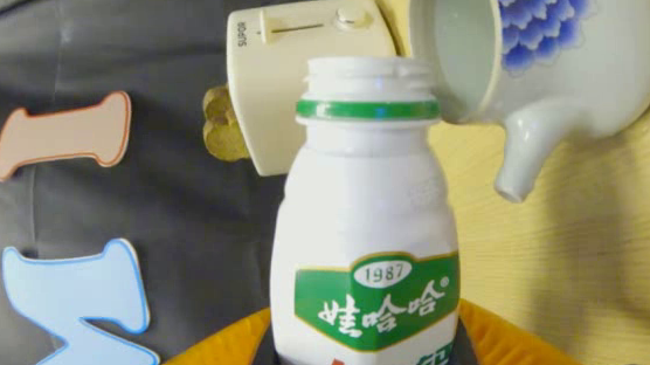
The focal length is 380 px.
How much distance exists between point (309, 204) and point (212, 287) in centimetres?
37.0

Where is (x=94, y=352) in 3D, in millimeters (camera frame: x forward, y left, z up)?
(365, 297, -255)

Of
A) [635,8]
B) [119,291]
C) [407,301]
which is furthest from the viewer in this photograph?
[119,291]

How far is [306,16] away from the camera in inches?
10.50

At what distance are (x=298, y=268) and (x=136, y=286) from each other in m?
0.381

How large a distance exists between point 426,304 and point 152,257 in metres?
0.382

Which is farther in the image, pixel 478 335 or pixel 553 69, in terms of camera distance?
pixel 478 335

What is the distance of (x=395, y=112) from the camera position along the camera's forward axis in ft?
0.255

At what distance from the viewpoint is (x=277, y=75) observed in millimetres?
253

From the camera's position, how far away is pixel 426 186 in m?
0.084

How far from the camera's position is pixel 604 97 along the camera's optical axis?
0.059 metres

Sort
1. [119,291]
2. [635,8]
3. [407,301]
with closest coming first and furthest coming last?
1. [635,8]
2. [407,301]
3. [119,291]

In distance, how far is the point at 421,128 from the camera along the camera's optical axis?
0.083 m

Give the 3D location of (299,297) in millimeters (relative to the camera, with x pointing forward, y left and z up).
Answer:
(88, 6, -32)

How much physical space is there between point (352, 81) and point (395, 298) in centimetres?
5.7

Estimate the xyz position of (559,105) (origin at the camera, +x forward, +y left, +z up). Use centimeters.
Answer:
(6.2, -4.6, 1.6)

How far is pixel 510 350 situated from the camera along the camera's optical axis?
0.089 m

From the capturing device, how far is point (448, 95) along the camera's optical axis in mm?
86

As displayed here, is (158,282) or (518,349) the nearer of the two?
(518,349)

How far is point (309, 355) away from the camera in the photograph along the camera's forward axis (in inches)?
3.59

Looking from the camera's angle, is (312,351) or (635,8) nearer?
(635,8)

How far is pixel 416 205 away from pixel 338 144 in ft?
0.077

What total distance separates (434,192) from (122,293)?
421 mm
